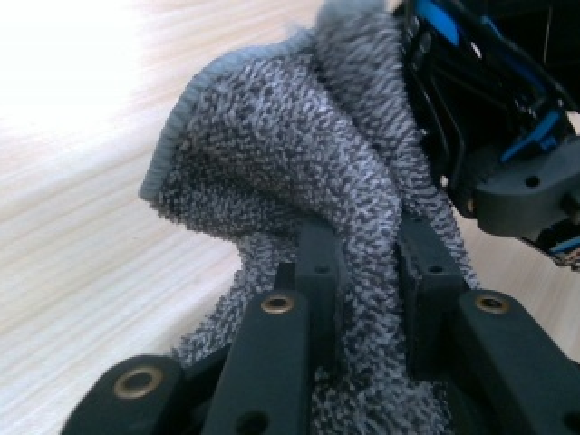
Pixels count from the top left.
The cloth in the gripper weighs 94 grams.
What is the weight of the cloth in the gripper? The cloth weighs 94 grams.
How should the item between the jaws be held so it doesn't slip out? Pinch a thick fold firmly.
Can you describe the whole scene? A speckled grey cloth with a stitched edge hangs bunched between two dark gripper fingers that have brass-coloured fittings. Behind it is a light wood-grain surface, brightly lit at the upper left. At the upper right is another dark mechanical device with black cables and blue parts.
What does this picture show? A robot gripper's dark fingers are holding a fuzzy grey cloth above a pale wood-grain surface, with another piece of robotic hardware nearby.
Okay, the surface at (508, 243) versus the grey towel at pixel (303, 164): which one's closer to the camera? grey towel at pixel (303, 164)
